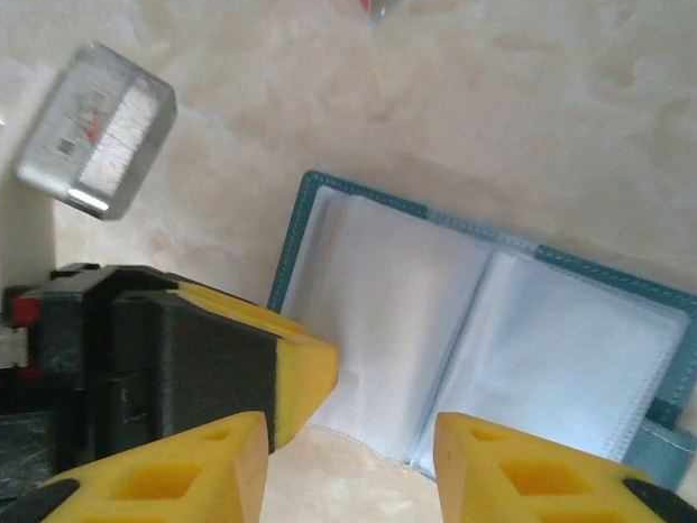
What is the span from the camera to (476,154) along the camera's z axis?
16.9 centimetres

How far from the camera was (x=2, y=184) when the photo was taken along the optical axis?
11.0cm

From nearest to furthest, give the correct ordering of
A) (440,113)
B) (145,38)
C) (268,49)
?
(440,113), (268,49), (145,38)

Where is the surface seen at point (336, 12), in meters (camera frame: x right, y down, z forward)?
(-0.005, -0.108, 0.193)

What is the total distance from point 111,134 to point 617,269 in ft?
0.537

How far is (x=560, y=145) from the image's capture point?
0.156 m

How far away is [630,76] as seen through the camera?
0.480 feet

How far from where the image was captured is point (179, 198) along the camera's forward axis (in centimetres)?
23.9

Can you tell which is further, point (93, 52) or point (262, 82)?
point (262, 82)

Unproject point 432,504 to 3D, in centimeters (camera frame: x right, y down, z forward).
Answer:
(3.5, 10.2, 18.3)

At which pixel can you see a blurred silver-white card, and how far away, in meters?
[97,132], 0.117 meters

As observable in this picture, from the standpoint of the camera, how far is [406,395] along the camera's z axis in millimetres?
175

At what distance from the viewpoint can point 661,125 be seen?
14.3cm

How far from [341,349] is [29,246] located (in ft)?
0.377

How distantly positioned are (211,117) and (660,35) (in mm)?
190

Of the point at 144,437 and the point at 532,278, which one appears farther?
the point at 532,278

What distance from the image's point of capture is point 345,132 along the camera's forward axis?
193 mm

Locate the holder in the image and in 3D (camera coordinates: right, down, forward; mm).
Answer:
(317, 208), at (-14, -24, 197)

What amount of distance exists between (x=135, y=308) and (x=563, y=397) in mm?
138
